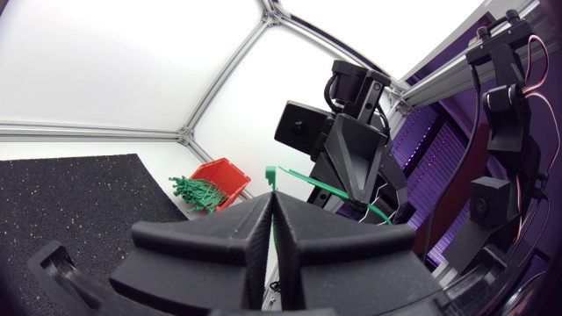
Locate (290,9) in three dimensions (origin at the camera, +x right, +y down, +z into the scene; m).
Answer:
(0.075, -0.574, 0.713)

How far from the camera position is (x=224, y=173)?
30.81 inches

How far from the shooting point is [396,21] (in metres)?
0.402

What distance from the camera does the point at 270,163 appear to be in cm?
86.1

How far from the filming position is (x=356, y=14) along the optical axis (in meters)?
0.497

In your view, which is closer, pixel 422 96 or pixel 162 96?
pixel 422 96

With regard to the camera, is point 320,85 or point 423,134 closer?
point 320,85

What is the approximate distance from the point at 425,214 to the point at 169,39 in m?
3.170

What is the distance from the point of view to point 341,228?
0.047 m

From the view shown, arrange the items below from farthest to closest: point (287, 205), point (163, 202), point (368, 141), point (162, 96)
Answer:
point (162, 96), point (163, 202), point (368, 141), point (287, 205)

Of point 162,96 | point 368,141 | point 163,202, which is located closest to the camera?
point 368,141

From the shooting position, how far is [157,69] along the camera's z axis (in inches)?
22.87

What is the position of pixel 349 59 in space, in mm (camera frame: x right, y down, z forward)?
(326, -354, 744)

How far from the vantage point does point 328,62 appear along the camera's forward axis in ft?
2.589

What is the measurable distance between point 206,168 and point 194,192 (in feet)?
0.485

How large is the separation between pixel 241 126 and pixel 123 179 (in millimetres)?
560

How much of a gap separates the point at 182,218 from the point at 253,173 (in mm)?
428

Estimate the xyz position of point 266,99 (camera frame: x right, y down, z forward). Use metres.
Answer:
(-0.027, -0.191, 0.861)

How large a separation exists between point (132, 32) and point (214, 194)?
0.568 metres

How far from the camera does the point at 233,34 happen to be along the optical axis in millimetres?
775

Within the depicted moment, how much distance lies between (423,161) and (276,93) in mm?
2374

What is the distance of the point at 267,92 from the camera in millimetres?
859

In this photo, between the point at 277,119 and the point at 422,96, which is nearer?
the point at 422,96
